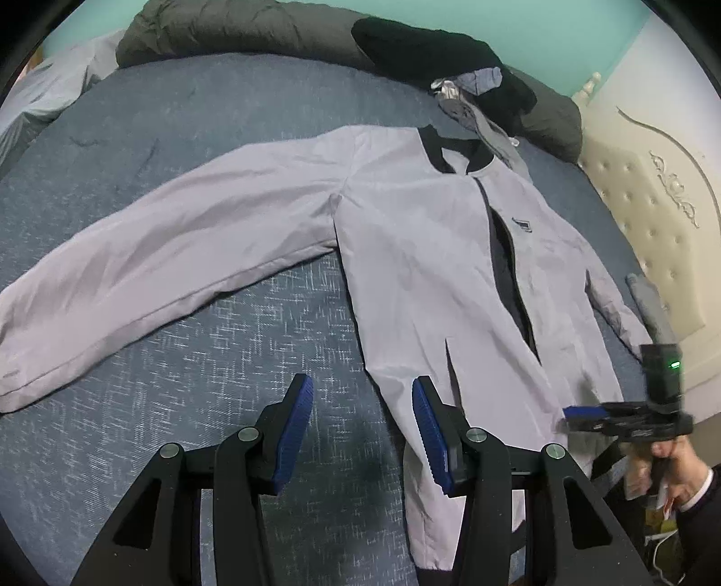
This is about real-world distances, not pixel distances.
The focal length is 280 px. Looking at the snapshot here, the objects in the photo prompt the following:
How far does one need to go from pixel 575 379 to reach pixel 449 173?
360 mm

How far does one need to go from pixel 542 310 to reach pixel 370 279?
0.859 ft

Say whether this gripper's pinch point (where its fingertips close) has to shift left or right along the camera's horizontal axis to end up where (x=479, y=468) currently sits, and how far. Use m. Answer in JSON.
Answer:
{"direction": "right", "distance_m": 0.032}

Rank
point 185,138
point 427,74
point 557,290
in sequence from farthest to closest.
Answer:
point 427,74 > point 557,290 > point 185,138

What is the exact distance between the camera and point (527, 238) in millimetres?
394

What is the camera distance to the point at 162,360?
0.17m

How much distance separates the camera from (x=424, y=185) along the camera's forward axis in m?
0.34

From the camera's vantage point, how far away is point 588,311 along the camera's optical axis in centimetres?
37.2

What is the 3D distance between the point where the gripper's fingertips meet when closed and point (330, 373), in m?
0.09

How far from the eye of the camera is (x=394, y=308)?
0.775 ft

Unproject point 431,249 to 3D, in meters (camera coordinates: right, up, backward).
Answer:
(0.074, 0.059, -0.283)

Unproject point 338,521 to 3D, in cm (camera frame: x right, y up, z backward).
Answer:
(-1.8, -16.4, -16.4)

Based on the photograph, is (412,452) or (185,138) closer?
(412,452)

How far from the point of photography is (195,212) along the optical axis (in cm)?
19.6

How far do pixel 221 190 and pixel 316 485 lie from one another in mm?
267

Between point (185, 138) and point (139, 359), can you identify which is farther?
point (185, 138)

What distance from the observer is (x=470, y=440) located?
7.2 cm

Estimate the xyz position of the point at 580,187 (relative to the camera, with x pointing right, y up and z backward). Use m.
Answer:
(0.892, 0.483, -0.796)

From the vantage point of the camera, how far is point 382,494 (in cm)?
18.3

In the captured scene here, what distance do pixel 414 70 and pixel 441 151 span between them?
461 mm

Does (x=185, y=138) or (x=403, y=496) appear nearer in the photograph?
(x=403, y=496)

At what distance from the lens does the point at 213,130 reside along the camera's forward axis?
313 mm

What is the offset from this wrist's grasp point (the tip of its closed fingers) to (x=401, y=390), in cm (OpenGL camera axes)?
(3.0, -2.8, -7.0)

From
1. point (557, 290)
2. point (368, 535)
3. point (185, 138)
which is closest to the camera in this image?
point (368, 535)

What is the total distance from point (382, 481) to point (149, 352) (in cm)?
21.1

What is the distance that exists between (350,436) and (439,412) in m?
0.13

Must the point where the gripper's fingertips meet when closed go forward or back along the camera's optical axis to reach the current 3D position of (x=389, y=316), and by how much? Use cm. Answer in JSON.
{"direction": "forward", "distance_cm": 10.0}
